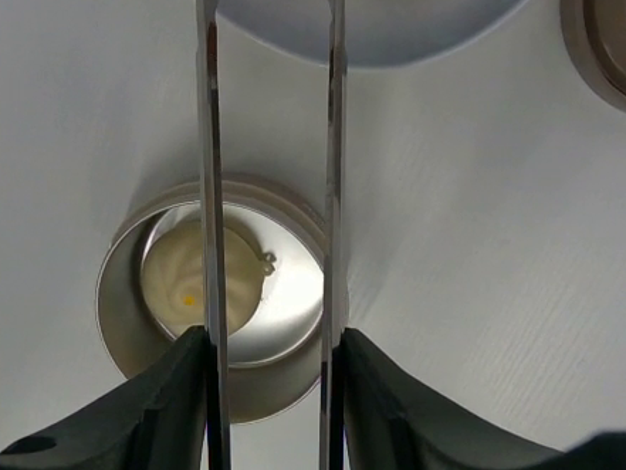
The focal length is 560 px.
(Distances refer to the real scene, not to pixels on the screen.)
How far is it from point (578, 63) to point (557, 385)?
0.537 ft

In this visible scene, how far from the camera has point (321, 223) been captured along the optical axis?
10.75 inches

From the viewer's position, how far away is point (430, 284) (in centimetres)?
28.9

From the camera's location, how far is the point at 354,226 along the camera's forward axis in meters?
0.282

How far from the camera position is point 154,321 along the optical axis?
0.285 metres

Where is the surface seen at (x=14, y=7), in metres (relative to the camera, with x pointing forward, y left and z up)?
(0.259, 0.141, 0.108)

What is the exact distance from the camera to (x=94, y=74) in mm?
266

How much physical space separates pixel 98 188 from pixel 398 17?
166mm

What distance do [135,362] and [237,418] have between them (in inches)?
2.22

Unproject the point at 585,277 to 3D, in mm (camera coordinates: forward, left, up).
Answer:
(284, -136, -22)

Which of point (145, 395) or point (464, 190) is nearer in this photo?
point (145, 395)

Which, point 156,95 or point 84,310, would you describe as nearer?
point 156,95

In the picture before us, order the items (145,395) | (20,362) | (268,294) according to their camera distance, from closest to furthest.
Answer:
1. (145,395)
2. (268,294)
3. (20,362)

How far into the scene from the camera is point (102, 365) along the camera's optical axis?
31.0 centimetres

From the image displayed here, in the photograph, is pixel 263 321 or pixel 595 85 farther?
pixel 263 321

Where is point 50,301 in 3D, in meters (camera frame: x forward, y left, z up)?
(0.301, 0.147, -0.037)

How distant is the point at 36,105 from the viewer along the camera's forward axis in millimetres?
271

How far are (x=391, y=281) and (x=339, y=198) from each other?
0.172 feet

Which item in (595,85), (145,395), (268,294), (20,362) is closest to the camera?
(145,395)

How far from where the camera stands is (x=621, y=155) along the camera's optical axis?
26.7cm

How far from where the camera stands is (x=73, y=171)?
280 mm

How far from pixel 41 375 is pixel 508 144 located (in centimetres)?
28.5
